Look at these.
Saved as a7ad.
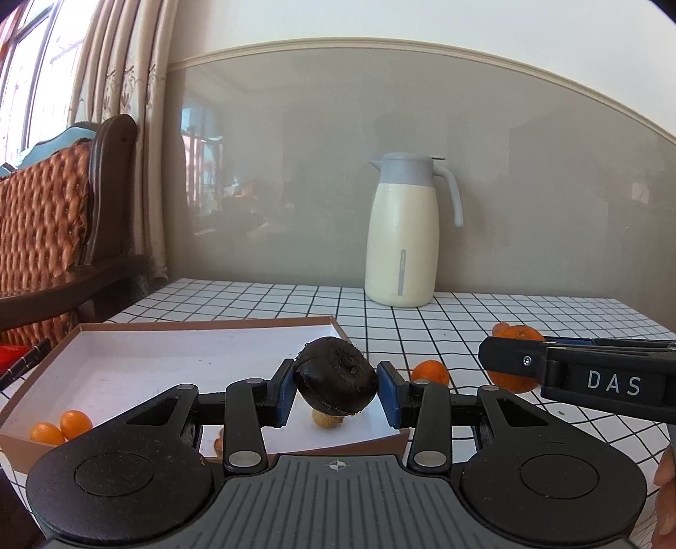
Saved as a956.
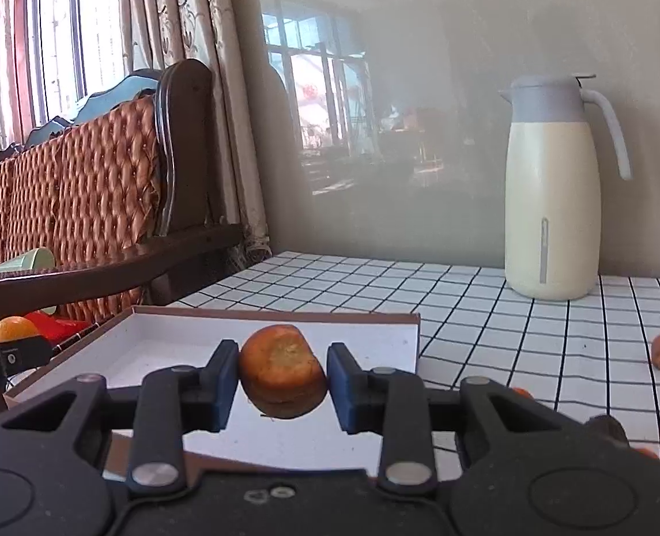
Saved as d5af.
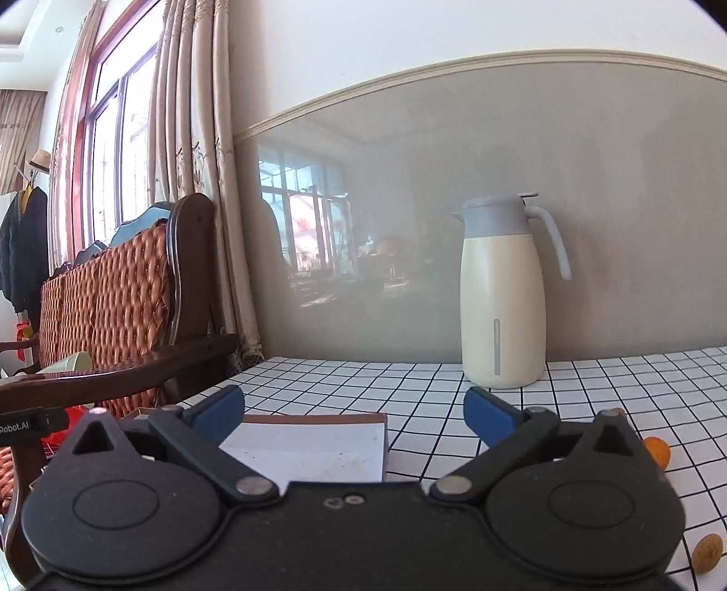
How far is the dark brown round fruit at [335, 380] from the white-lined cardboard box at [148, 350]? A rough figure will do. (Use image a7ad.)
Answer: 30 cm
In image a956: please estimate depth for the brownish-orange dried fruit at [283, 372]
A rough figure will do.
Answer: 12 cm
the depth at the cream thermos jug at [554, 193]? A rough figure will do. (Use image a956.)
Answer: 45 cm
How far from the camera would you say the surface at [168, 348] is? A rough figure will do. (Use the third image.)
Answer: 61 cm
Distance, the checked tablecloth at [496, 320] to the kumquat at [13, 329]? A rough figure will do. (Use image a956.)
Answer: 46 cm
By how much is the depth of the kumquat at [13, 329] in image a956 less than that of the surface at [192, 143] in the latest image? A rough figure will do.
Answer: 53 cm
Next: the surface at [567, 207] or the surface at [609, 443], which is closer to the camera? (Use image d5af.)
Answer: the surface at [609, 443]
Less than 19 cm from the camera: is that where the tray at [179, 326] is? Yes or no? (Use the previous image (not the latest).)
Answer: no
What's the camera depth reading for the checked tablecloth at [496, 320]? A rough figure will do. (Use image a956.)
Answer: 46 cm
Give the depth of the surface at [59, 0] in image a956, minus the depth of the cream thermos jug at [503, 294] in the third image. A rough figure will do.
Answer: 100 cm
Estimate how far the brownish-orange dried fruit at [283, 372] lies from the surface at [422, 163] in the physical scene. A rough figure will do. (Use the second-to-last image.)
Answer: 61 cm
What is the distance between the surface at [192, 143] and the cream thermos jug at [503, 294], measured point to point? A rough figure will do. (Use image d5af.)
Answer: 81 cm
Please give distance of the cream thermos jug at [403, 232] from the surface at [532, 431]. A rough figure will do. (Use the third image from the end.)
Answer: 48 cm
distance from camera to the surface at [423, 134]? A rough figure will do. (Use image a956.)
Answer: 66 cm
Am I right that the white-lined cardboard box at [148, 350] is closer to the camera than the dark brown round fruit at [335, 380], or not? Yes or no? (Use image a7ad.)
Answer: no
